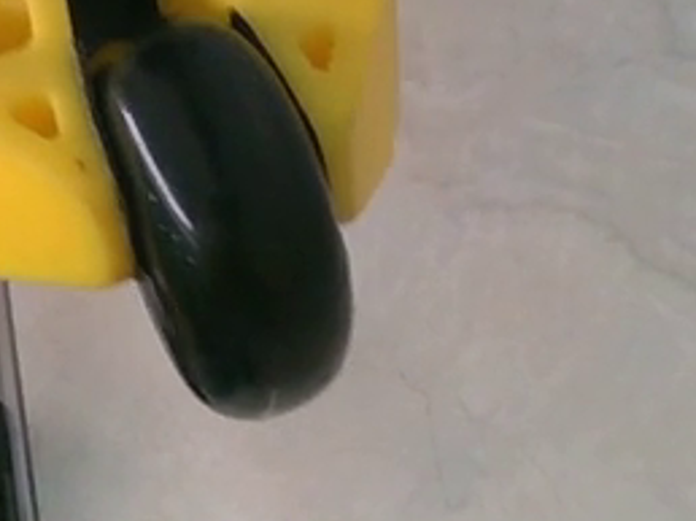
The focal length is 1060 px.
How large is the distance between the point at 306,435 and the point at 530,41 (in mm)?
268

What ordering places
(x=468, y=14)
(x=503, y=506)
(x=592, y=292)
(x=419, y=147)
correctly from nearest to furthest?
(x=503, y=506), (x=592, y=292), (x=419, y=147), (x=468, y=14)

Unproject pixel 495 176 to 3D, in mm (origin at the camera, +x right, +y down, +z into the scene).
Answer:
(78, -46, 585)

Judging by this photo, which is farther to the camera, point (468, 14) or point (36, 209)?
point (468, 14)

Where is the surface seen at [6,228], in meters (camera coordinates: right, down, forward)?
(-0.039, -0.004, 0.116)

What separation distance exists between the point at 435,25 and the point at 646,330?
11.45 inches

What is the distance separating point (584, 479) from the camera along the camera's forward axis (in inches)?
17.87

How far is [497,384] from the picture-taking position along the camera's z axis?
19.83 inches

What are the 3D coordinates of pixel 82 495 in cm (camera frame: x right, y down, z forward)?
(-15.3, 13.5, 60.3)

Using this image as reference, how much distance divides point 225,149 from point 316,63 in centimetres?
2.1

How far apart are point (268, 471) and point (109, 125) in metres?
0.449

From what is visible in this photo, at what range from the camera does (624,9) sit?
61.2cm

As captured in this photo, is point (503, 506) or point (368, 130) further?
point (503, 506)

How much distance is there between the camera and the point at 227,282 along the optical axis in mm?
107

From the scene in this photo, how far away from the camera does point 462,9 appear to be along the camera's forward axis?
2.265ft

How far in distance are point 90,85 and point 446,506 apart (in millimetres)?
391

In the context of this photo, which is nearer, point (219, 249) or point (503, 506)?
point (219, 249)

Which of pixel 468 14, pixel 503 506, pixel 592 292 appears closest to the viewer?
pixel 503 506

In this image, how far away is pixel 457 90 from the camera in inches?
25.45

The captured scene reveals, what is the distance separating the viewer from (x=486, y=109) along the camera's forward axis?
2.039 ft

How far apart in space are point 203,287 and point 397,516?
399 mm

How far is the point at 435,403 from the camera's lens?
0.516 metres

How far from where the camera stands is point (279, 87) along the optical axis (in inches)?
4.37
